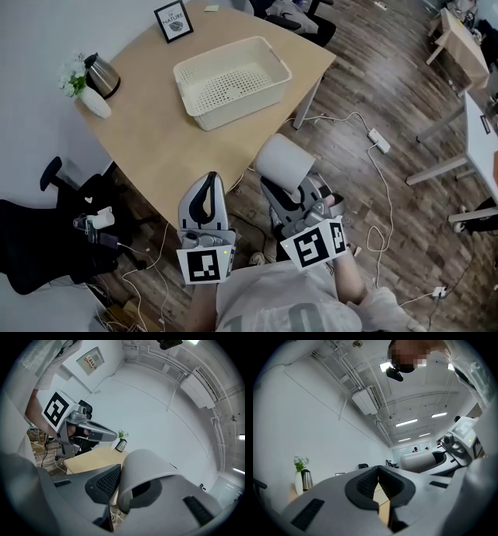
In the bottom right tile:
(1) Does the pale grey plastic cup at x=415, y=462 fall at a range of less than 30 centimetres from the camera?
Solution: Yes.
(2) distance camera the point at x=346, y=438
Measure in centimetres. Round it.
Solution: Estimated at 135 centimetres.
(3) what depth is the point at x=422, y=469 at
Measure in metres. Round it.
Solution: I'd say 0.11 metres.
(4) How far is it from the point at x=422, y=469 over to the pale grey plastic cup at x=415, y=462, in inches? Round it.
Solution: Looks like 1 inch.
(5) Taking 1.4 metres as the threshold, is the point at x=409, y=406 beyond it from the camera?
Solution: Yes.
